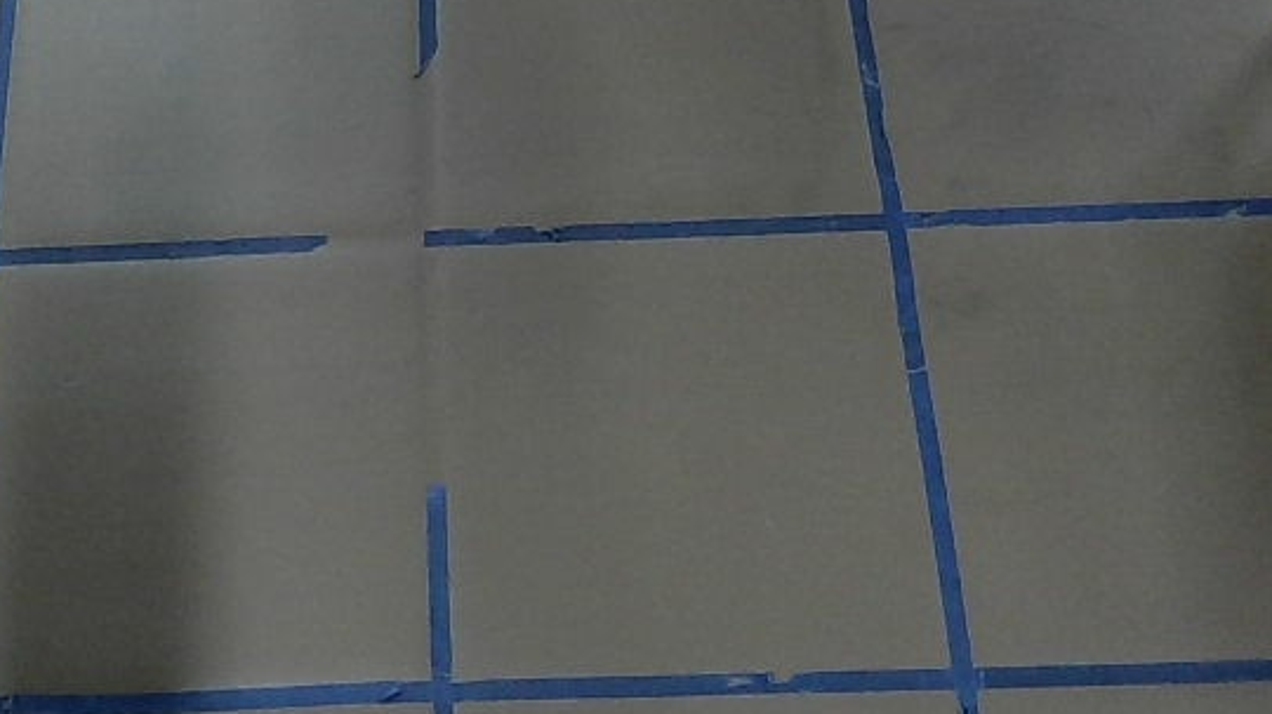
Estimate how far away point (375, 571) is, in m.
0.81
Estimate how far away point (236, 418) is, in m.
0.85
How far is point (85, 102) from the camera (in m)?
0.94
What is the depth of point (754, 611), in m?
0.79
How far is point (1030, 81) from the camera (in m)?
0.91
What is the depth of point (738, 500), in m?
0.81
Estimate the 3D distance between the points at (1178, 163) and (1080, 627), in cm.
26.1
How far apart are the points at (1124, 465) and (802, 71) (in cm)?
26.6
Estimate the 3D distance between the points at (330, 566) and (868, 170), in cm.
35.7
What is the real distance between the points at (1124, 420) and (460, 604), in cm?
34.4
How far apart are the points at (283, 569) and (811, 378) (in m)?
0.28
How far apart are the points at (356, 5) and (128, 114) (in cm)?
14.5
